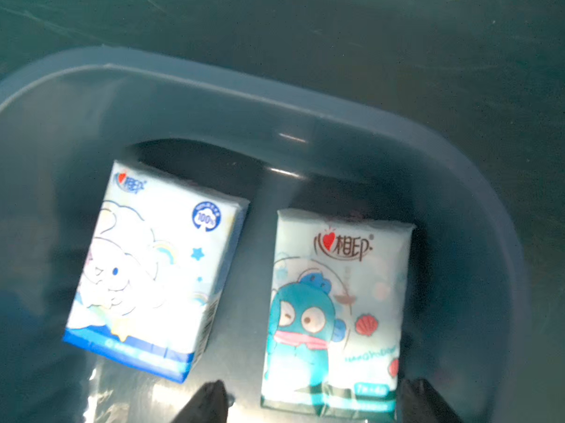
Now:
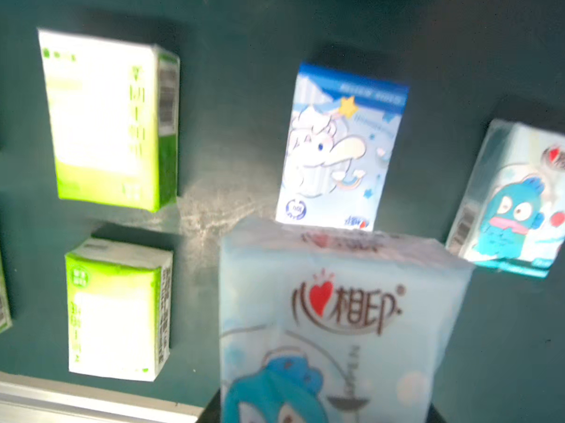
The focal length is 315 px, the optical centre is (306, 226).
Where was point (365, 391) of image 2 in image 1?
moved
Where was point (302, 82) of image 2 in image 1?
out of view
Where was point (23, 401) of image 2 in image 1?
out of view
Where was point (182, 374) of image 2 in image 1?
out of view
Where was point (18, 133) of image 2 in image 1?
out of view
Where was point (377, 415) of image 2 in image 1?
moved
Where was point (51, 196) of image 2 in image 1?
out of view
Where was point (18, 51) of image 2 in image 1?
out of view
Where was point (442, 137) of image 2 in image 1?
out of view
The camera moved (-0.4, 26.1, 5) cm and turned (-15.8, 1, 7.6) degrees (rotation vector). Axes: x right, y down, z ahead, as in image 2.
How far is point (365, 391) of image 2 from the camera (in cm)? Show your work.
In image 1: it moved, so can't triangulate
Estimated depth ~ 6.2 cm
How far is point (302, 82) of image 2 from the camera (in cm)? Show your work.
In image 1: out of view, so can't triangulate
Estimated depth ~ 14.8 cm
